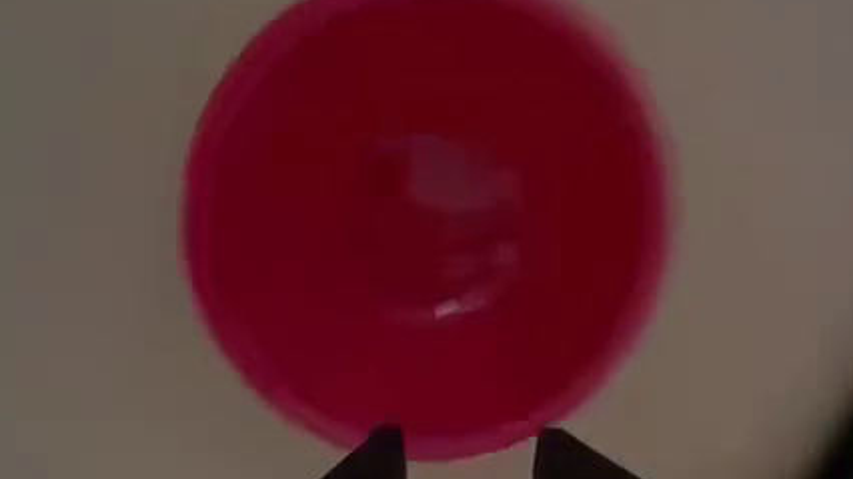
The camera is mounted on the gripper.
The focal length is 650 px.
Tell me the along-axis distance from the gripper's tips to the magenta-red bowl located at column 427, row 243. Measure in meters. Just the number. 0.088
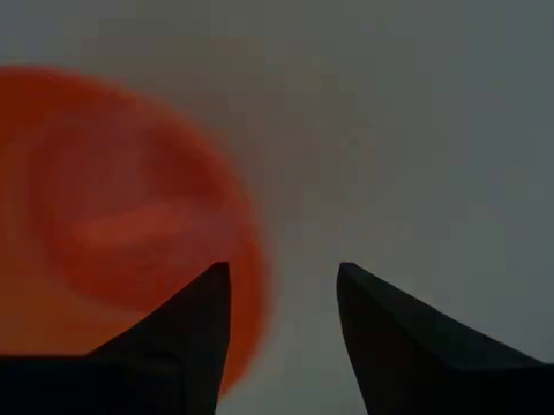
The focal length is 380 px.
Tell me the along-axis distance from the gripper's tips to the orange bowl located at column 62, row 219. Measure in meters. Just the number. 0.041
